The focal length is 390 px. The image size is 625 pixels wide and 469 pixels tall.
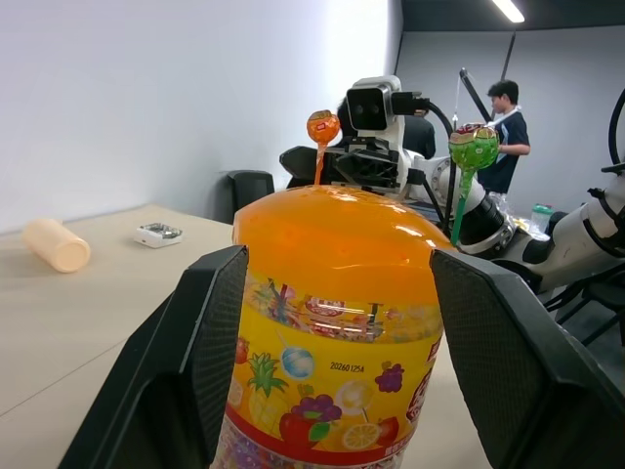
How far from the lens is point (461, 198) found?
24.4 cm

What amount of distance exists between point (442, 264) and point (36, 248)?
607 mm

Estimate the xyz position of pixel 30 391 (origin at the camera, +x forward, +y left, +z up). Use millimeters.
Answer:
(314, 230, -128)

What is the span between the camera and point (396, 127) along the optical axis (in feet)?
1.207

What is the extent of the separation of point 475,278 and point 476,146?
16.8cm

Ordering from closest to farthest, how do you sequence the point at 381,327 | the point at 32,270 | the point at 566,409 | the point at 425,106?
the point at 566,409 < the point at 381,327 < the point at 425,106 < the point at 32,270

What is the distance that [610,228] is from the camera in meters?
0.371

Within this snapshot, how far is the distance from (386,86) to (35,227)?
528mm

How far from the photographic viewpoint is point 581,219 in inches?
15.69

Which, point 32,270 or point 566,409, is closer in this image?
point 566,409

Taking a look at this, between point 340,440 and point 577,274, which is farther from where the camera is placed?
point 577,274

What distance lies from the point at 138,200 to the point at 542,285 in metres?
0.778

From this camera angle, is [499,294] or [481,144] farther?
[481,144]

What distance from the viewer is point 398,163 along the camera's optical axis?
359 mm

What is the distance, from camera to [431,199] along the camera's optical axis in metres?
0.404

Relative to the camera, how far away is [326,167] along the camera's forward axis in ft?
1.091

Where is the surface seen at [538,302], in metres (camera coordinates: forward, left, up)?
(0.070, -0.041, -0.012)

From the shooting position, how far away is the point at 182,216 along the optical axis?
861mm

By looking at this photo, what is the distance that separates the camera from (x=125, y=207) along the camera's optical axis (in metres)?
0.823

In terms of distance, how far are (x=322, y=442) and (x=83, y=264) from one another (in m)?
0.480

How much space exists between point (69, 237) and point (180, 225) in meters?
0.290

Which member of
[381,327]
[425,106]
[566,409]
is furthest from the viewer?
[425,106]

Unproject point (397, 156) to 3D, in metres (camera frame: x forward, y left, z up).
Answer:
(0.359, -0.081, 0.073)
